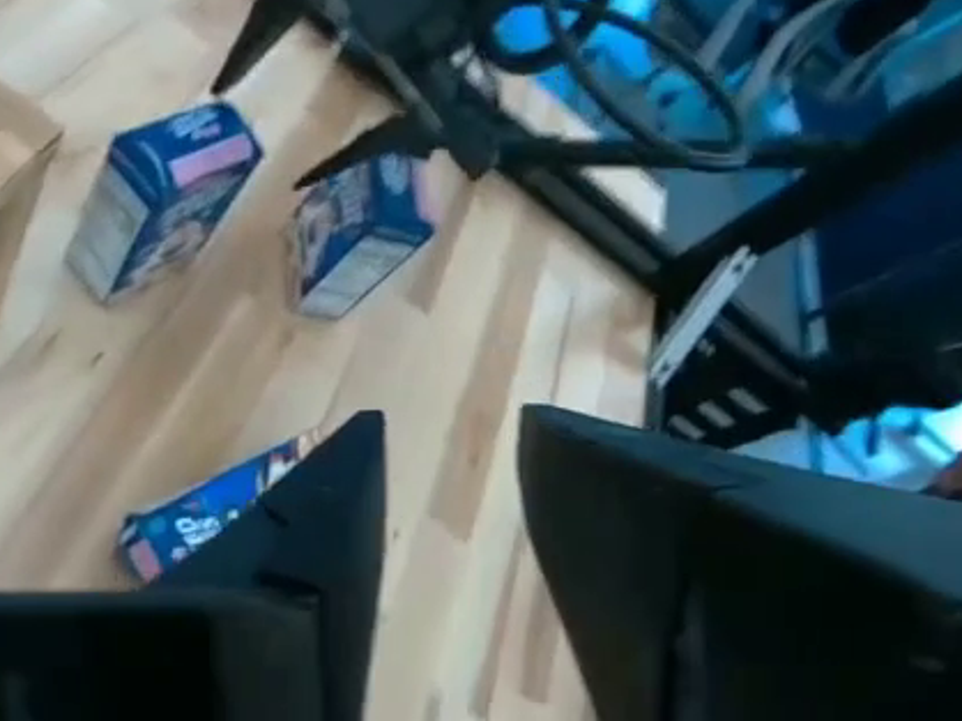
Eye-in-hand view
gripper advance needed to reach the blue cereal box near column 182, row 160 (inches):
10.9
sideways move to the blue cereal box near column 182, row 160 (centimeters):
left by 11.0
